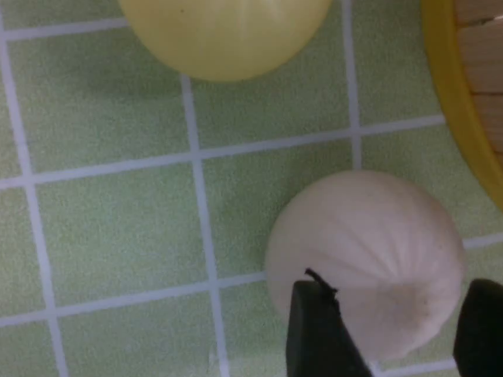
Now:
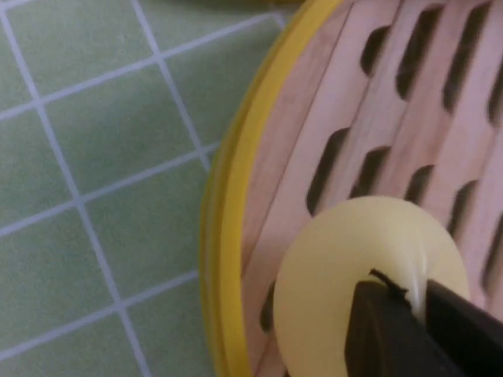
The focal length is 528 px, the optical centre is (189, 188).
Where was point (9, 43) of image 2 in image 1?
out of view
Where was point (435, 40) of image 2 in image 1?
out of view
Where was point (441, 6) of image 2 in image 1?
out of view
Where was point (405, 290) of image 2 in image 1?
on the gripper
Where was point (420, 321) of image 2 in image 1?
on the gripper
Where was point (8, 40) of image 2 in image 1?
out of view
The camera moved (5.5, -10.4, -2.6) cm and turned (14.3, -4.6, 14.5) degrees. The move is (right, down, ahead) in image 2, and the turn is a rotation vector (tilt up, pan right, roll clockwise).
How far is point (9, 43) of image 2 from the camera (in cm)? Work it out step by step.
In image 1: out of view, so can't triangulate
Estimated depth ≈ 19.9 cm
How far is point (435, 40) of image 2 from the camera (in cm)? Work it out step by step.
In image 1: out of view, so can't triangulate
Estimated depth ≈ 17.8 cm
